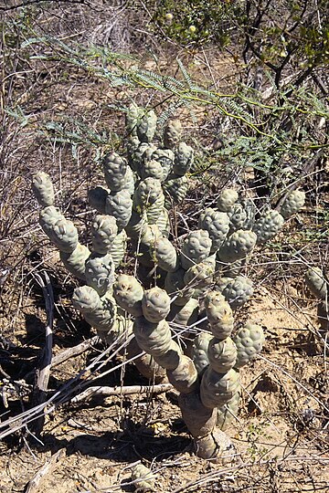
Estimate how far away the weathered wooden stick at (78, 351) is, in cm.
374.2
